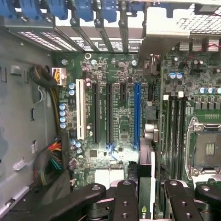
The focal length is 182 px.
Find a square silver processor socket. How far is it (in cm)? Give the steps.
Location: (210, 149)
Edge pixels: (209, 173), (210, 122)
Span in the image = √((210 − 209)² + (173 − 122)²) = 51 px
Physical span ≈ 8.0 cm
Distance from the camera = focal length × physical span / span in the image = 182 × 8.0 / 51 = 28.5 cm
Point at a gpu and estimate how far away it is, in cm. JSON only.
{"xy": [146, 177], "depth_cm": 12.2}
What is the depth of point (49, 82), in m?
0.21
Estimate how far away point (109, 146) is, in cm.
27.2
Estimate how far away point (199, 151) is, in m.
0.28
